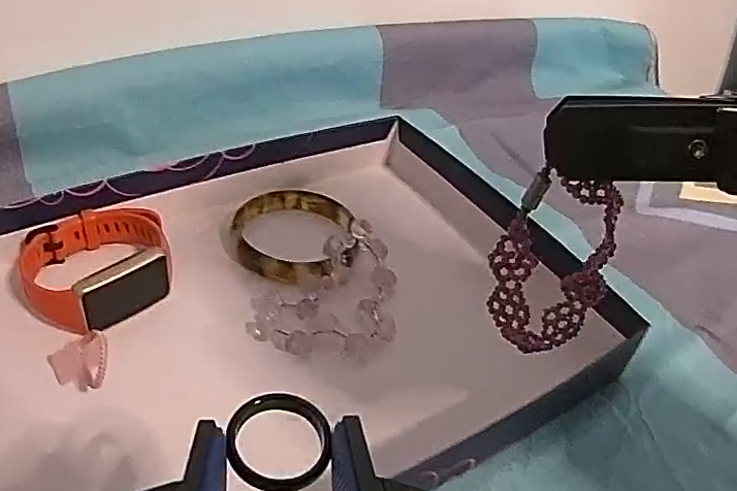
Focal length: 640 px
**Question:** The orange smartwatch at (x=122, y=289) less wide than 20cm? Answer yes or no.
**Answer:** yes

**Question:** Estimate the camera's range to the orange smartwatch at (x=122, y=289). In centimetres, please.
**Answer:** Its depth is about 24.8cm.

